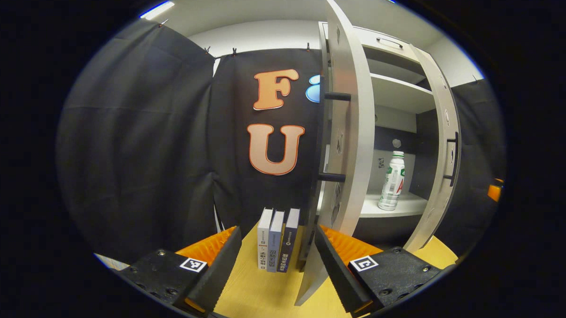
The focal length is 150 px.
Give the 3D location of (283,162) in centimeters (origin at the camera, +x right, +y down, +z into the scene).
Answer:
(0.3, 2.1, 84.7)

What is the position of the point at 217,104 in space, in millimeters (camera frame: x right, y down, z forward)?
(-437, -412, 873)

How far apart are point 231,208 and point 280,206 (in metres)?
0.334

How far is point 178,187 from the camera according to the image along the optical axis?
0.645 meters

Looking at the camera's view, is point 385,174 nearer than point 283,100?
Yes

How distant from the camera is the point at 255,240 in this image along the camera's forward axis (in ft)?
1.941

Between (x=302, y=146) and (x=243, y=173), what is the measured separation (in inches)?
15.66

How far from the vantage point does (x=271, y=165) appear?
2.824 feet

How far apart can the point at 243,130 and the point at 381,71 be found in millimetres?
856

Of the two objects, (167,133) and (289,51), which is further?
(289,51)

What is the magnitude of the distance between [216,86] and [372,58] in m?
0.970

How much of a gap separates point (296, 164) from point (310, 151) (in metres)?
0.115

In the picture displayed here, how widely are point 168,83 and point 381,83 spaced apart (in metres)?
0.994

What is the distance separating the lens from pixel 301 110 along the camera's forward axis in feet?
2.687

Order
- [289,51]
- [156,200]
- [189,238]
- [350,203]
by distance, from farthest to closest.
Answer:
[289,51] → [189,238] → [156,200] → [350,203]

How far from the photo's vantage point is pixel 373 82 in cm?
37.5

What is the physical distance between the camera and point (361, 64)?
0.356 feet

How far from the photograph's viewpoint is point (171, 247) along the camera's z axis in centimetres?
51.8

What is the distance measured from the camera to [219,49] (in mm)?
924

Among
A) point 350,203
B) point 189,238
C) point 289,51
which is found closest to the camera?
point 350,203

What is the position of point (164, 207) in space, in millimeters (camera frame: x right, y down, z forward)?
(-586, 275, 542)

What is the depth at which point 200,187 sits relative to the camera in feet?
2.554
